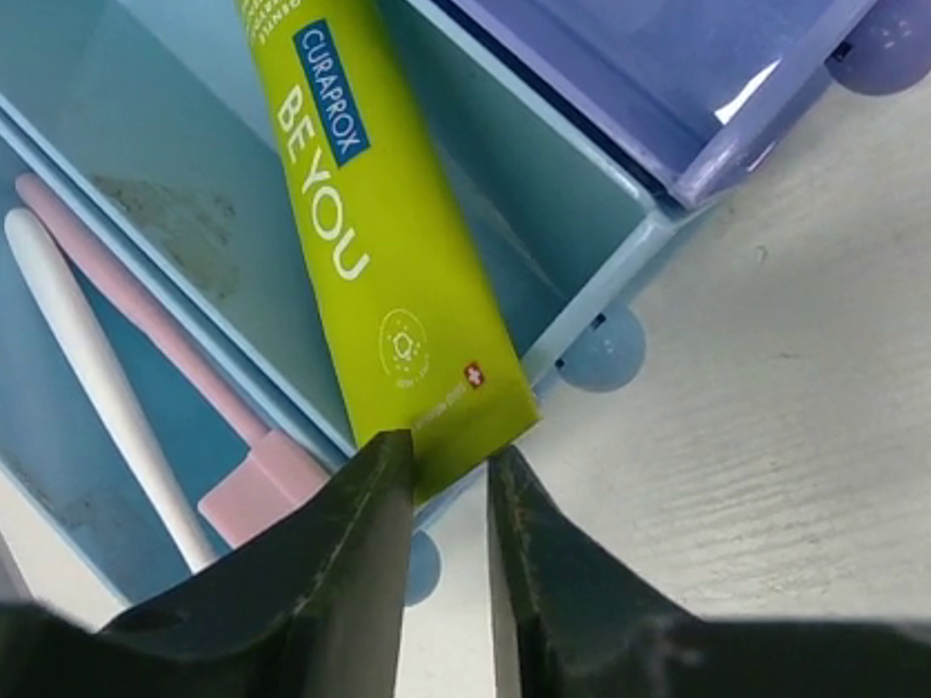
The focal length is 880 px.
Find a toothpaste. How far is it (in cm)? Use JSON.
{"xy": [421, 347], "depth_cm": 14.5}
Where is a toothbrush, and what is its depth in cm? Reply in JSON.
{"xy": [61, 298], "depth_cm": 22.8}
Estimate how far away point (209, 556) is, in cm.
18.7
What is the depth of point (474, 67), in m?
0.20
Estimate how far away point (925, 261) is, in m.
0.18
